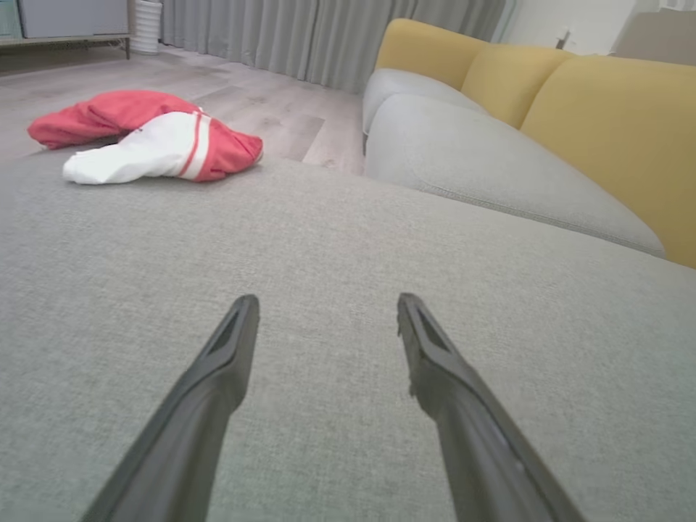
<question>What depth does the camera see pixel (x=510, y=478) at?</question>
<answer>0.055 m.</answer>
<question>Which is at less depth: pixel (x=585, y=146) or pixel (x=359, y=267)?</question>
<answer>Pixel (x=359, y=267).</answer>
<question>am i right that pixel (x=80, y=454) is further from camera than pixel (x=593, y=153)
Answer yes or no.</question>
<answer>No.</answer>
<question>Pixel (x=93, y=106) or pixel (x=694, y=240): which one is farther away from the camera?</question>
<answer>Pixel (x=694, y=240).</answer>
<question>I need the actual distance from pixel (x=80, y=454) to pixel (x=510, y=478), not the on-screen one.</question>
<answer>0.161 m.</answer>
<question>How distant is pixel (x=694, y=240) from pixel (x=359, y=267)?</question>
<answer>0.802 m.</answer>
